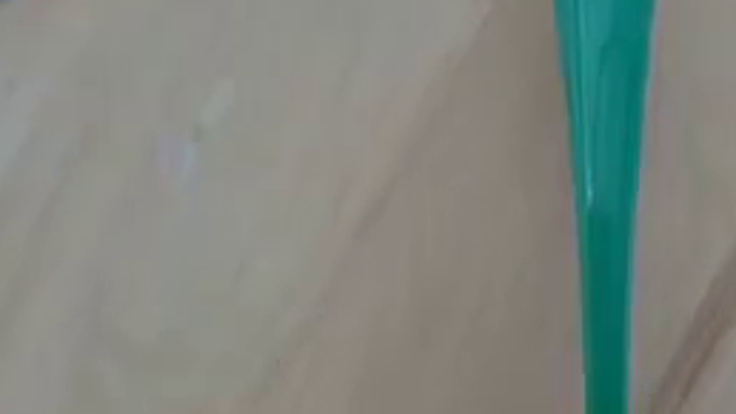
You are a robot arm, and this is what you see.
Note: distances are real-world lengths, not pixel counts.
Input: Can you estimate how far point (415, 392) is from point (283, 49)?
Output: 5.8 centimetres.
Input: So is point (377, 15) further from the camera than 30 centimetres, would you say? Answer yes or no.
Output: No.
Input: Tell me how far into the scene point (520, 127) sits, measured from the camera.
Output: 14.6 centimetres.
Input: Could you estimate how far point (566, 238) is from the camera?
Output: 14.3 centimetres.
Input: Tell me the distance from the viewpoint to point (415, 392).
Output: 14.3 centimetres.
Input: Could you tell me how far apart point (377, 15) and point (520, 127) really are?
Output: 2.8 centimetres.
